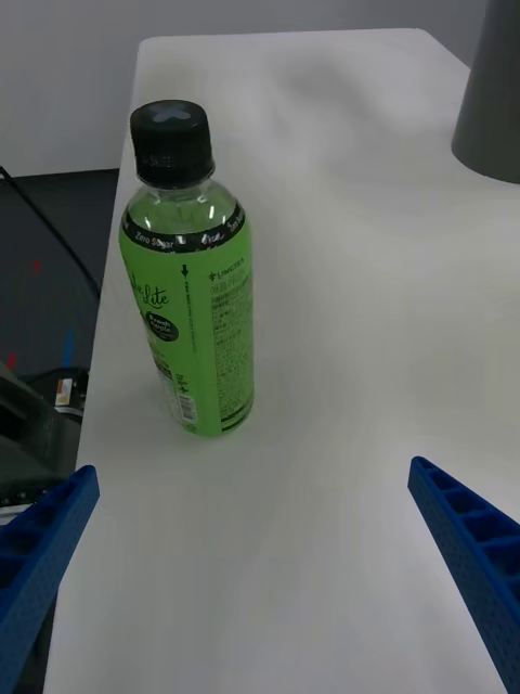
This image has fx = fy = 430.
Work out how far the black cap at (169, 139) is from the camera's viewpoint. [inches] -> about 6.1 in
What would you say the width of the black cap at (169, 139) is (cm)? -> about 2.9 cm
